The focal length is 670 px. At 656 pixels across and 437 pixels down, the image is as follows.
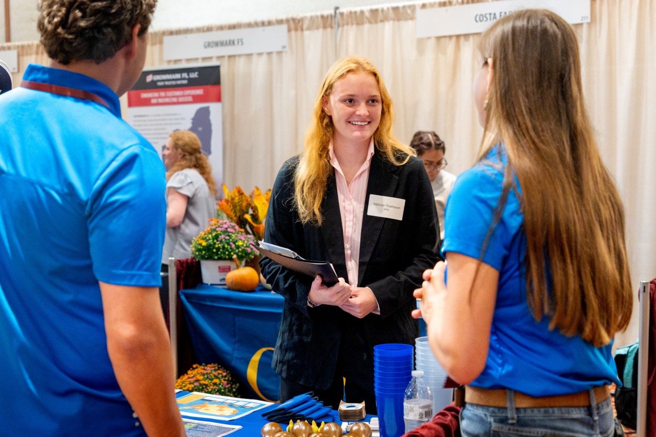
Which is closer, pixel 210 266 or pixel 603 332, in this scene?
pixel 603 332

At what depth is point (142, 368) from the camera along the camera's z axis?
3.33 feet

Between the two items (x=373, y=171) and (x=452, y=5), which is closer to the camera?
(x=373, y=171)

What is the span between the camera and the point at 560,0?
194 inches

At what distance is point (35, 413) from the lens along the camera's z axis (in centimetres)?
106

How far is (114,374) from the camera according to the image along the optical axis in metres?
1.06

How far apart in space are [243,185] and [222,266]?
2.23 meters

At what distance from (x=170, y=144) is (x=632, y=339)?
12.1 ft

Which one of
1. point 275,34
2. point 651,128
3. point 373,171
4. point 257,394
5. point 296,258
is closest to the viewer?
point 296,258

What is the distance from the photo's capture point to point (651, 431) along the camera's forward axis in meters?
3.14

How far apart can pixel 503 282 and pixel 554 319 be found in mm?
103

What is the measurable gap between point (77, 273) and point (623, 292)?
923 mm

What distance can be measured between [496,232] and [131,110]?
5999 millimetres

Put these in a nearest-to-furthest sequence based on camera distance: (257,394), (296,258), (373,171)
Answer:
(296,258), (373,171), (257,394)

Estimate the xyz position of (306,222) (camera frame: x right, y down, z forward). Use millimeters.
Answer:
(-71, 14, 2252)

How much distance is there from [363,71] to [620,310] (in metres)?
1.39

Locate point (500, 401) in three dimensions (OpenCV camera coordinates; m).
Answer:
(0.30, 0.31, 1.16)

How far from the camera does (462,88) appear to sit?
17.5 ft

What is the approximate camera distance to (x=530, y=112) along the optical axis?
117 centimetres

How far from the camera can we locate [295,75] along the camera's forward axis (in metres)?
5.99

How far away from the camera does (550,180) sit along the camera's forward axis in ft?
3.70

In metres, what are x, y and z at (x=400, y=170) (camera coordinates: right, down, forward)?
(0.25, -0.16, 2.31)

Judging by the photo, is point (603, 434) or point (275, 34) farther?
point (275, 34)
